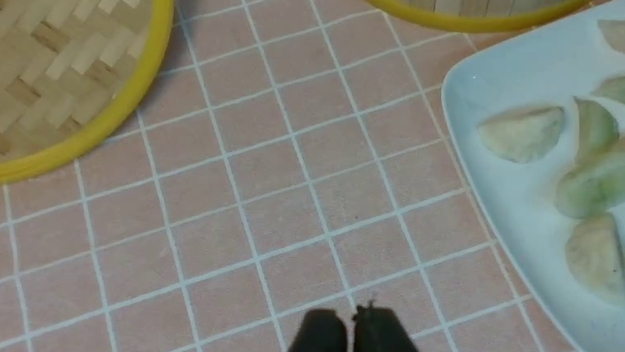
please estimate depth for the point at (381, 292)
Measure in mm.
453
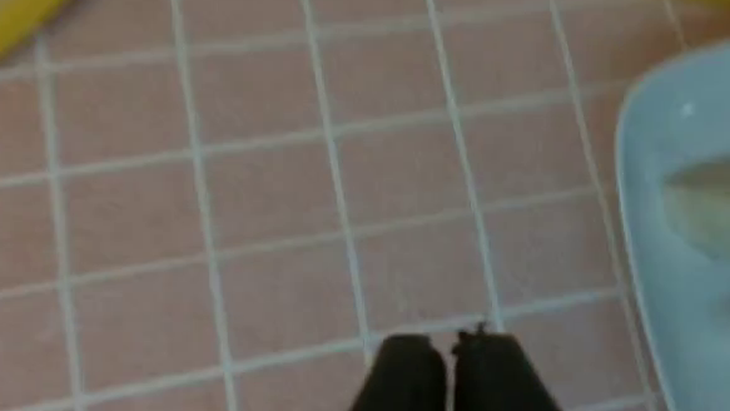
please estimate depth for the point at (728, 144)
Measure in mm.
421
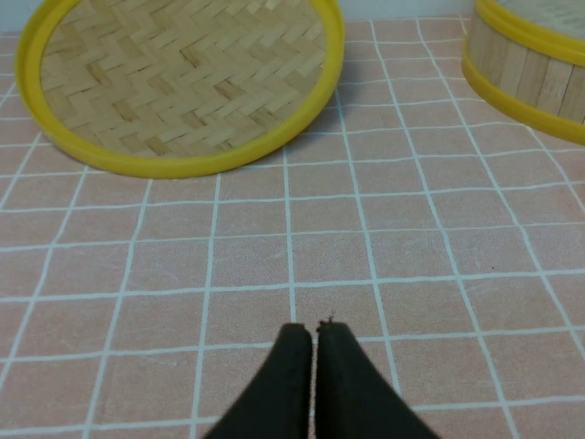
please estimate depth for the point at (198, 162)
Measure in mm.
388
